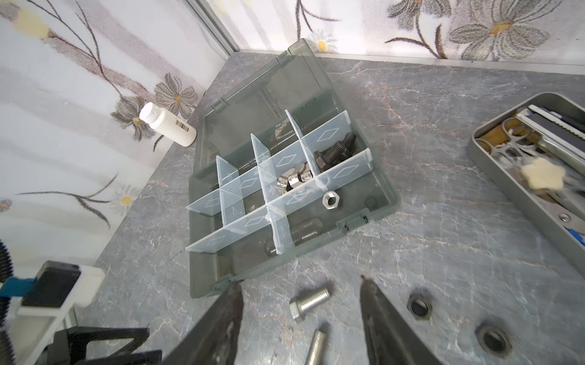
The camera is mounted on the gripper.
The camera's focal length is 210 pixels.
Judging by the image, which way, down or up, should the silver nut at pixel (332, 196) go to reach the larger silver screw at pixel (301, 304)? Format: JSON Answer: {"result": "down"}
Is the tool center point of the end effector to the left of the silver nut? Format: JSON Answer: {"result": true}
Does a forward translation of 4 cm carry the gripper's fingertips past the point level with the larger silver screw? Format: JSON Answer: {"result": false}
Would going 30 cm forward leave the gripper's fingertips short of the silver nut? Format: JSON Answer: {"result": false}
